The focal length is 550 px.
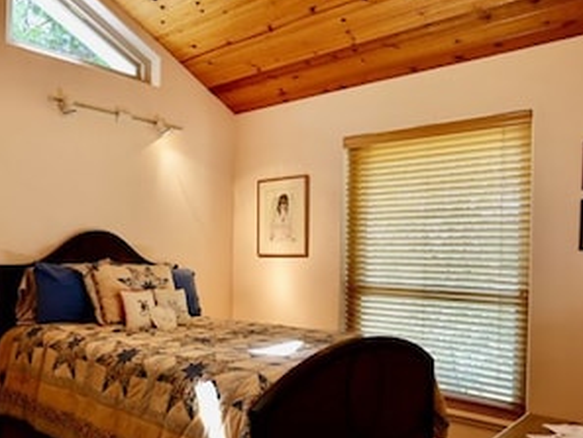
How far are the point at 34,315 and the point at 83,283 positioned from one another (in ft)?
1.15

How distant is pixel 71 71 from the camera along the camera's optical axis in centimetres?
361

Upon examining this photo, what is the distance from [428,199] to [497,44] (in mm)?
999

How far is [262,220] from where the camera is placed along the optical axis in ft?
15.4

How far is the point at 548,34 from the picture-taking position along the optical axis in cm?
355

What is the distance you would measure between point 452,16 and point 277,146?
1.64m

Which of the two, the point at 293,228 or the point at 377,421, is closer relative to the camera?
the point at 377,421

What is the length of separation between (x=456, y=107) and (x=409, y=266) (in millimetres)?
1075

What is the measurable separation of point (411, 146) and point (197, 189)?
1670 mm

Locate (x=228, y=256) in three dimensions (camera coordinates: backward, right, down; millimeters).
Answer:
(-4861, -583, 337)

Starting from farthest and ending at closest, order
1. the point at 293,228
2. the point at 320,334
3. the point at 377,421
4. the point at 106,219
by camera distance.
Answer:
the point at 293,228 > the point at 106,219 > the point at 320,334 > the point at 377,421

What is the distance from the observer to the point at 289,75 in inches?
172

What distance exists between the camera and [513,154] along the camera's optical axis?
3.71m

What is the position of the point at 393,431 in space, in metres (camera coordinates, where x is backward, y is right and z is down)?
(-2.53, 0.43, 0.95)

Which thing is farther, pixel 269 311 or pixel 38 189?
pixel 269 311

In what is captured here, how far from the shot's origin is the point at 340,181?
14.1 feet

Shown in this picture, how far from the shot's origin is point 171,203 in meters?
4.31

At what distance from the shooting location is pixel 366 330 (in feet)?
13.6

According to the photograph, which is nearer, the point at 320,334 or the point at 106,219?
the point at 320,334

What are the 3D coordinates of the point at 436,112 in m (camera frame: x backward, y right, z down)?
(-3.94, 0.90, -0.68)

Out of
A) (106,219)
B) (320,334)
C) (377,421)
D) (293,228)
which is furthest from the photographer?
(293,228)

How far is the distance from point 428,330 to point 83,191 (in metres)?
2.54

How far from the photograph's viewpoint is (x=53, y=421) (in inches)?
100.0
